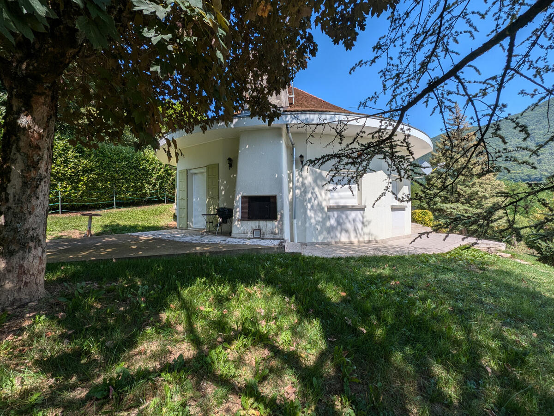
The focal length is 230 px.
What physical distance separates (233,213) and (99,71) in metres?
5.62

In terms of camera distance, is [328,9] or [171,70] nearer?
[171,70]

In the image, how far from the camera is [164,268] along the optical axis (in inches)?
140

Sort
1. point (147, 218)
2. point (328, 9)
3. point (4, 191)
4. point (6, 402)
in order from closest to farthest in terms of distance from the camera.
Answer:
point (6, 402) → point (4, 191) → point (328, 9) → point (147, 218)

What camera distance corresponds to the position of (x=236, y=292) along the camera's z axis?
2926 mm

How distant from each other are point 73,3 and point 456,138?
3.93 meters

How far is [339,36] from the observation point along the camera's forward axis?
3264mm

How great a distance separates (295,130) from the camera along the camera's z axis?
803cm

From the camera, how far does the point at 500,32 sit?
184 cm

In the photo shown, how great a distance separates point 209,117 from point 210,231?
16.2 ft

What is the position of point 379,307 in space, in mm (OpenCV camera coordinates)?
(1234, 1195, 2820)

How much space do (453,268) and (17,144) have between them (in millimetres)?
7254

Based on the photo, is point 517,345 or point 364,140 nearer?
point 517,345

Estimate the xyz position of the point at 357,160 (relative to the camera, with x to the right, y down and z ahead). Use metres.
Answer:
(0.90, -0.53, 2.60)

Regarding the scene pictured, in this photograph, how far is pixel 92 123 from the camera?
336cm

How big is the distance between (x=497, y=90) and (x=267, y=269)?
343 centimetres

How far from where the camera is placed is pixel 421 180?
9.09ft

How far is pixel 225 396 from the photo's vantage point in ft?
5.17

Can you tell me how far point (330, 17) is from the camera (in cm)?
312

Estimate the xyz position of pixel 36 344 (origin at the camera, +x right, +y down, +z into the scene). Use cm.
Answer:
(-192, 108, 186)

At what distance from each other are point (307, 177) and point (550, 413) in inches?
292

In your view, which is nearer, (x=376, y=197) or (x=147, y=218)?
(x=376, y=197)

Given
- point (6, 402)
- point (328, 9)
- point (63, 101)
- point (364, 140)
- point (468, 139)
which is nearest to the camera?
point (6, 402)
